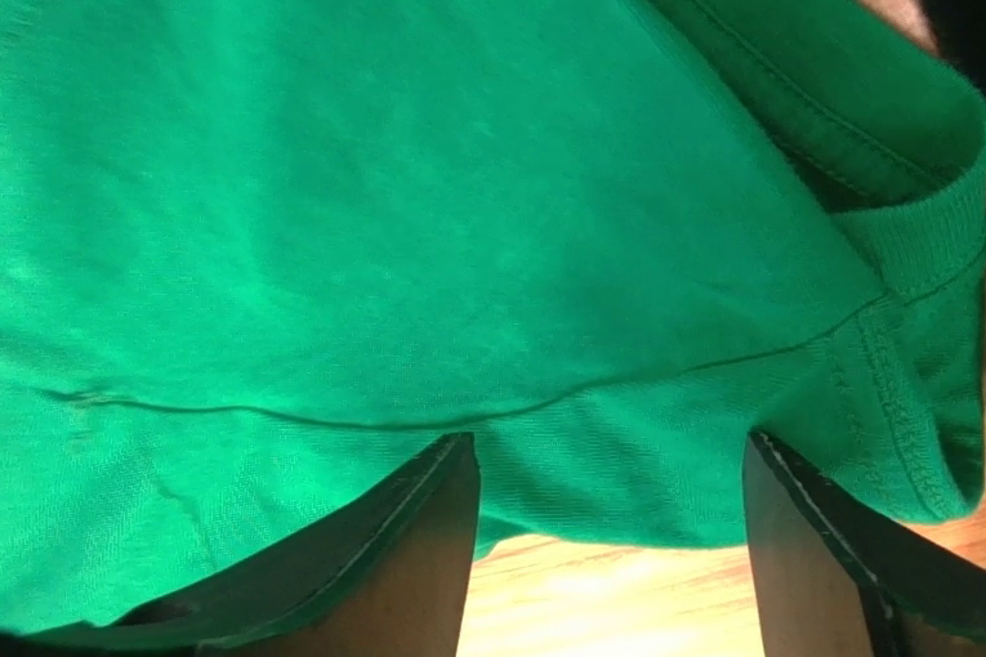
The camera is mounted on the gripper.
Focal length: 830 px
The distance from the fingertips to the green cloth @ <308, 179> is 3.3 inches.
